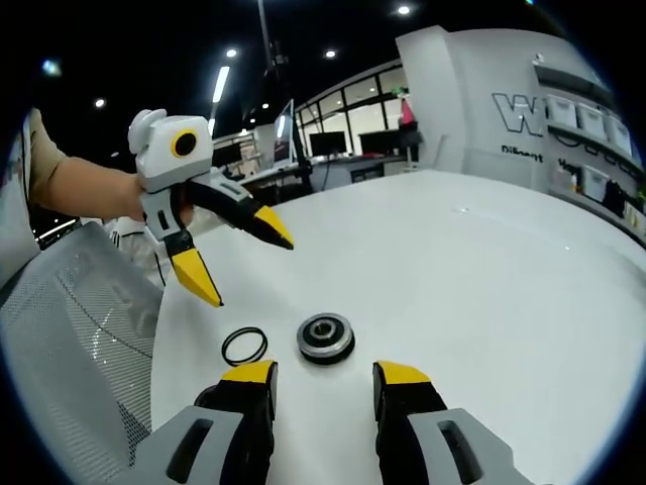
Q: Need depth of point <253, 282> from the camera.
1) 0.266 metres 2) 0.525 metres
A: 1
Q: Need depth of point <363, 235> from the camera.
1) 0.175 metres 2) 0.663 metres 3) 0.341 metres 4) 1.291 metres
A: 3
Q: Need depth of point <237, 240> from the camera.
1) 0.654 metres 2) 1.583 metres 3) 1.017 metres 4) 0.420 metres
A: 4
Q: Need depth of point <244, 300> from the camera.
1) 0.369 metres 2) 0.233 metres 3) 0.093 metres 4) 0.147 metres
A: 2
